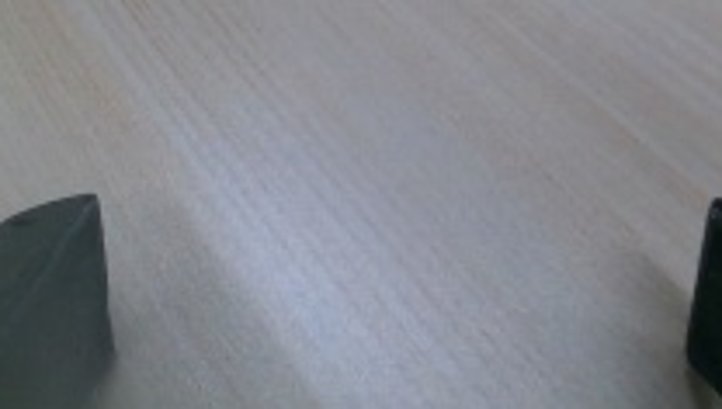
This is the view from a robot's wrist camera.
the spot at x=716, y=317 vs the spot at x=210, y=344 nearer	spot at x=716, y=317
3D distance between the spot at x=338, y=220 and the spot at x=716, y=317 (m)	0.054
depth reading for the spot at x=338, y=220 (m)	0.116
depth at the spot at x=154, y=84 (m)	0.126
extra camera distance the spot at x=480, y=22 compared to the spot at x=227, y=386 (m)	0.029
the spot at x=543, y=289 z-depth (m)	0.113
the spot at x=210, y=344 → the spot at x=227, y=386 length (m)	0.007
